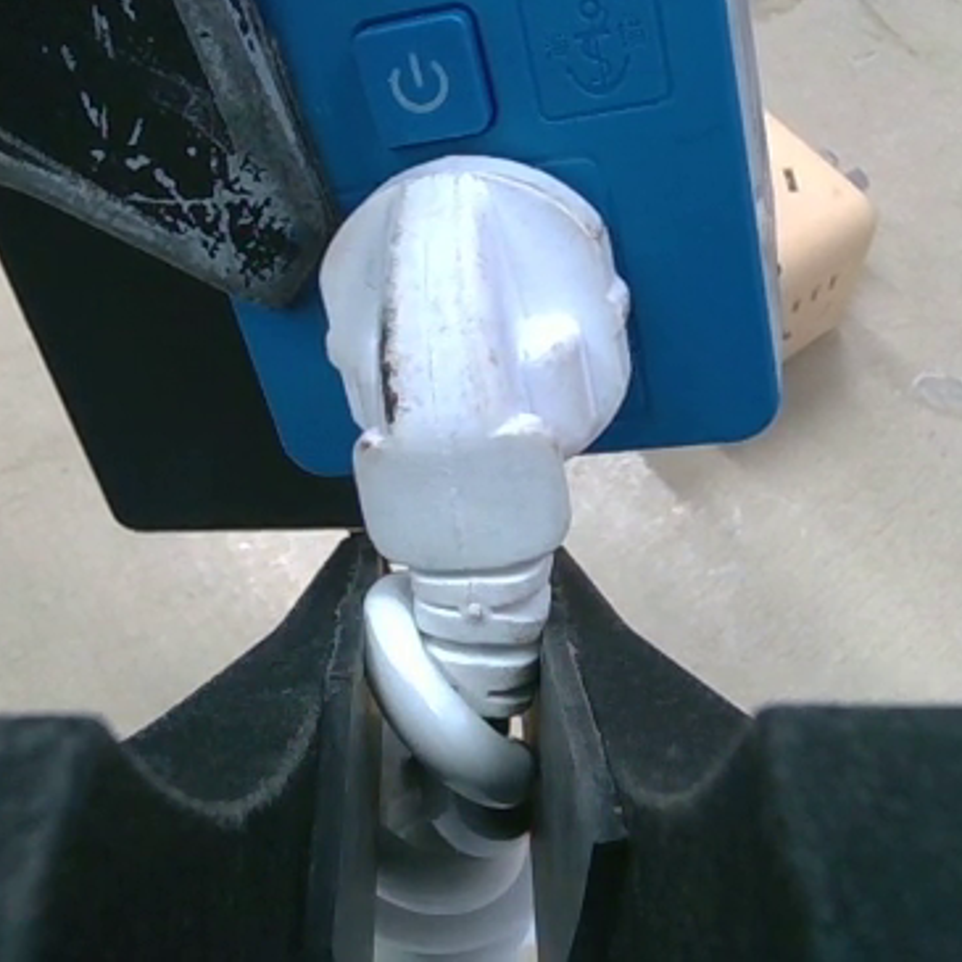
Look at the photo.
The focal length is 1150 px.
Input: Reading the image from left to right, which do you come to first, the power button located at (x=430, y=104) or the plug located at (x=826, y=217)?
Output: the power button
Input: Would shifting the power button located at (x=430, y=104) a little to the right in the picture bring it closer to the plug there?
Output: yes
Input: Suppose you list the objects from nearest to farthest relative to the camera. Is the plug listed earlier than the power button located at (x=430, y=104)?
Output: no
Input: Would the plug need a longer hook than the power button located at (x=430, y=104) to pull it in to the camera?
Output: yes
